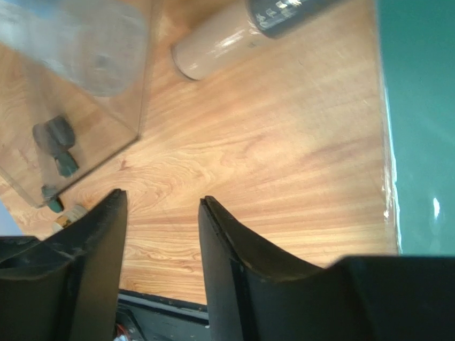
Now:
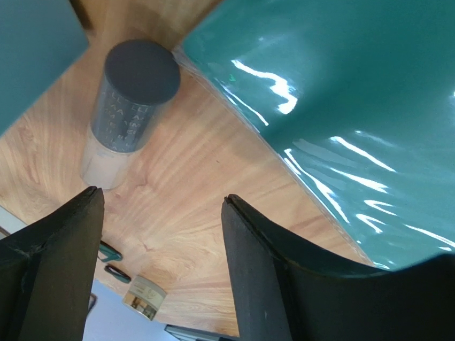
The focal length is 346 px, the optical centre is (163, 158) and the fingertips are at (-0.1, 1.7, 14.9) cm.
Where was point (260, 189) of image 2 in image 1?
[321, 102]
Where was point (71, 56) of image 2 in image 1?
out of view
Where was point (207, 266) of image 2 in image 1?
[185, 194]
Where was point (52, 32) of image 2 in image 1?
out of view
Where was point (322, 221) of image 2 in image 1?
[360, 145]
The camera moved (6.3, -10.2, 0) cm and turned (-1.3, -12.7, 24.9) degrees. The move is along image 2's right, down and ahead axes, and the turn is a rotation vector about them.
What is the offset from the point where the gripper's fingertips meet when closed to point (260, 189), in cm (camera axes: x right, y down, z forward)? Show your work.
In image 1: (321, 102)
Lens distortion: small
With the camera's turn undone = (321, 102) rotated by (1.3, 12.7, -24.9) degrees = (377, -1)
Shift in y = -1 - 189 = -190 px
Pixels from centre = -1 - 158 = -159 px
Depth = (focal length × move down - pixels from centre × move ahead) / shift = (346 × (-10.2) - (-159) × 0) / (-190) = (-3529.2 - 0) / (-190) = -3529.2 / (-190) = 18.6 cm
Right of the camera = (x - centre x) × depth / focal length = (260 - 163) × 18.6 / 346 = 5.2 cm
Down from the camera = (y - centre y) × depth / focal length = (189 - 158) × 18.6 / 346 = 1.7 cm
Offset = (right, down, depth) - fingertips = (5.2, 1.7, 18.6) - (-0.1, 1.7, 14.9) = (5.3, 0.0, 3.7) cm
Is that point where the fingertips would close? no
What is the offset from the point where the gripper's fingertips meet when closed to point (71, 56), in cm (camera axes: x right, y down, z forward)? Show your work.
In image 1: out of view, so can't triangulate
Depth ≈ 14.4 cm
Right of the camera = (x - centre x) × depth / focal length = (71 - 163) × 14.4 / 346 = -3.8 cm
Down from the camera = (y - centre y) × depth / focal length = (56 - 158) × 14.4 / 346 = -4.2 cm
Offset = (right, down, depth) - fingertips = (-3.8, -4.2, 14.4) - (-0.1, 1.7, 14.9) = (-3.7, -5.9, -0.5) cm
Is that point where the fingertips would close? no
